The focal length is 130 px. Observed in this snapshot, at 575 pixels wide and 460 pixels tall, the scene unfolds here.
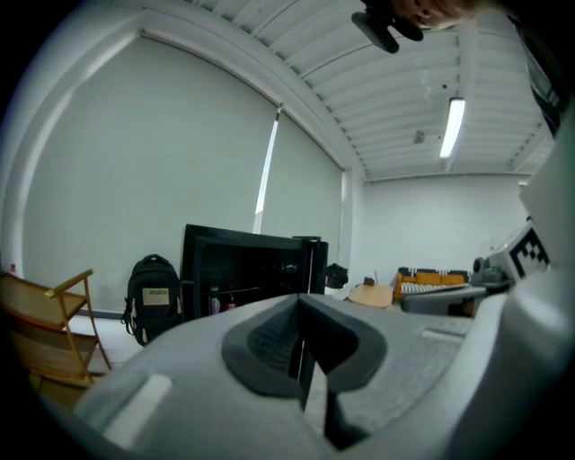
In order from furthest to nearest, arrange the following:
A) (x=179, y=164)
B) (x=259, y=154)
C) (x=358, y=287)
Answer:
(x=358, y=287) > (x=259, y=154) > (x=179, y=164)

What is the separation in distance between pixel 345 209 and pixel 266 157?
178.1 cm

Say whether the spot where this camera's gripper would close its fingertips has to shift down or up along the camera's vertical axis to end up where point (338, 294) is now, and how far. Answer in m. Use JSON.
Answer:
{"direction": "down", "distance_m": 0.973}

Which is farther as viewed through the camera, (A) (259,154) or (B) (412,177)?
(B) (412,177)

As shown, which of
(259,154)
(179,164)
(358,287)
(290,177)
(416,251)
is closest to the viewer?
(179,164)

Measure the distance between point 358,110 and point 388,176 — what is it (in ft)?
6.215

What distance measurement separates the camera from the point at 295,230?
149.8cm

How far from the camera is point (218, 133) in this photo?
84.2cm

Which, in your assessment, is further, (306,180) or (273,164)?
(306,180)

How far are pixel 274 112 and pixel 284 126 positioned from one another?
0.624 feet

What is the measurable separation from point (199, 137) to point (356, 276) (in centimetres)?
315.8

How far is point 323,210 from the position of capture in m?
1.972

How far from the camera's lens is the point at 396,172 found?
2.574 meters

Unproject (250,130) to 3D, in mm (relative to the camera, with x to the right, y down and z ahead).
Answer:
(-395, -885, 1042)

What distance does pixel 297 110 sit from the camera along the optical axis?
1338mm

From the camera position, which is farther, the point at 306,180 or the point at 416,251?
the point at 416,251

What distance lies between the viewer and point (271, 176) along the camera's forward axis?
4.089ft

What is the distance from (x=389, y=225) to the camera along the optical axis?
271.4cm

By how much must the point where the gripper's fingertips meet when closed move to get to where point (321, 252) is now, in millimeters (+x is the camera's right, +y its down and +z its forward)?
(83, 26, 328)

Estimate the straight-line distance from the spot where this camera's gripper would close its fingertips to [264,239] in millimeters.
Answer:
244

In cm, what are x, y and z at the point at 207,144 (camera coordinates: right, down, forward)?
(-62.7, -60.9, 78.9)

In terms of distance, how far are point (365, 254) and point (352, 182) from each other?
5.631 feet

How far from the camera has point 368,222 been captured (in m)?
3.031

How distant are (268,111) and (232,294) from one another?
1.666 metres

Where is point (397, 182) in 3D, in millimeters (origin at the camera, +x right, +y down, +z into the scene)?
(2450, -1073, 2656)

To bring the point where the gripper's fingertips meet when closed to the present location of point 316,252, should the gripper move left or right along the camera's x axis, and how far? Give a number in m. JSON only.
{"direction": "right", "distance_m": 0.068}

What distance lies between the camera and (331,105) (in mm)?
1454
